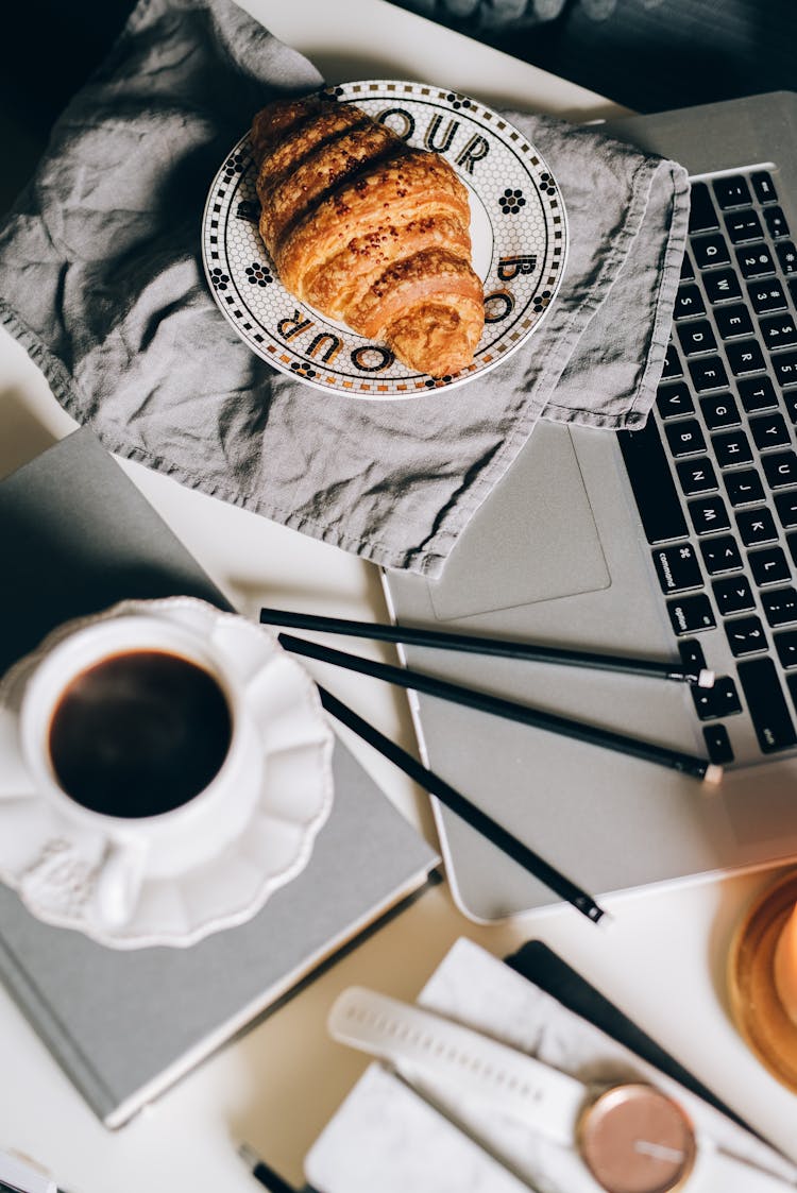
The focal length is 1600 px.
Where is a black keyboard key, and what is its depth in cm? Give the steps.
Pixel: (653, 483)
Endpoints: (638, 430), (668, 540)
Size in the image = sqrt((668 - 638)^2 + (540 - 430)^2) = 114 px
Actual size: about 5.0 cm
Distance from the camera = focal length * actual size / size in the image = 1600 * 5.0 / 114 = 70.2 cm
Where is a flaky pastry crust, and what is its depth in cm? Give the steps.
Pixel: (370, 229)
Endpoints: (272, 105), (470, 362)
Size in the image = sqrt((470 - 272)^2 + (362 - 105)^2) = 324 px
Actual size: about 13.9 cm
Distance from the camera = focal length * actual size / size in the image = 1600 * 13.9 / 324 = 68.6 cm
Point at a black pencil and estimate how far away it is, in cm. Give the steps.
Pixel: (486, 644)
Endpoints: (260, 616), (711, 677)
Size in the image = sqrt((711 - 260)^2 + (677 - 616)^2) = 455 px
Actual size: about 19.4 cm
Distance from the camera = focal length * actual size / size in the image = 1600 * 19.4 / 455 = 68.2 cm
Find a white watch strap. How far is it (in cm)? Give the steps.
Pixel: (458, 1060)
Endpoints: (334, 1004), (577, 1113)
Size in the image = sqrt((577 - 334)^2 + (1113 - 1004)^2) = 266 px
Actual size: about 10.3 cm
Distance from the camera = focal length * actual size / size in the image = 1600 * 10.3 / 266 = 62.0 cm
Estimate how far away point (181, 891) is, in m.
0.587
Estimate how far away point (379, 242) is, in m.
0.683
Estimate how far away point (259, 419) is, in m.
0.718
